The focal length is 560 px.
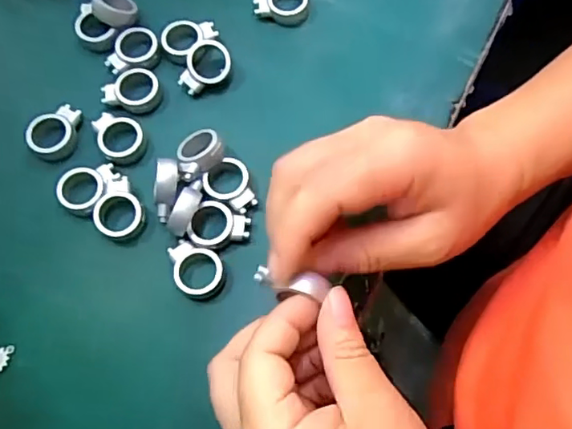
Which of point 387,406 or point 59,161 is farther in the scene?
point 59,161

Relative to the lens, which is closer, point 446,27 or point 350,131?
point 350,131

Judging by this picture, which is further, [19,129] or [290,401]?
[19,129]

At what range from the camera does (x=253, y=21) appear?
36.3cm

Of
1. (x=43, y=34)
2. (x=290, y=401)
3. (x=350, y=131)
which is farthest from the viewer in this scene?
(x=43, y=34)

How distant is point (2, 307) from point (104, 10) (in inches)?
7.21

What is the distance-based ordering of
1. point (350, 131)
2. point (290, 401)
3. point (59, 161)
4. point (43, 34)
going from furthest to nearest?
point (43, 34) → point (59, 161) → point (350, 131) → point (290, 401)

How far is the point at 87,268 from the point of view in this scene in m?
0.313

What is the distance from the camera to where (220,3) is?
368 mm

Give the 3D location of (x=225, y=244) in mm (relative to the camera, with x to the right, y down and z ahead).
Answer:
(-32, 17, 306)

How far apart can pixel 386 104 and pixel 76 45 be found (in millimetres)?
197

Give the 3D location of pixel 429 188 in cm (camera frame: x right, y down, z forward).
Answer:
(5.9, -1.0, 22.6)

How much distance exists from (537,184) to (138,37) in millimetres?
253

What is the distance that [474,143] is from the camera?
0.819 ft

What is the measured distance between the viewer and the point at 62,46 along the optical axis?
37.0 centimetres

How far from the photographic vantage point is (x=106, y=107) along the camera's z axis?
341 mm

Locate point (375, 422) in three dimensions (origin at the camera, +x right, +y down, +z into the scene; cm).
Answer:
(3.3, 7.6, 20.1)

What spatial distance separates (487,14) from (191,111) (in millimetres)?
200

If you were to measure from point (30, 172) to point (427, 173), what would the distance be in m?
0.236

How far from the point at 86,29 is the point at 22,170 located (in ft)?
0.318

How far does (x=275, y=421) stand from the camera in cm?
19.6

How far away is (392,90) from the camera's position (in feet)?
1.135

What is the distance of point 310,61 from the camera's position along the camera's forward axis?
357 mm
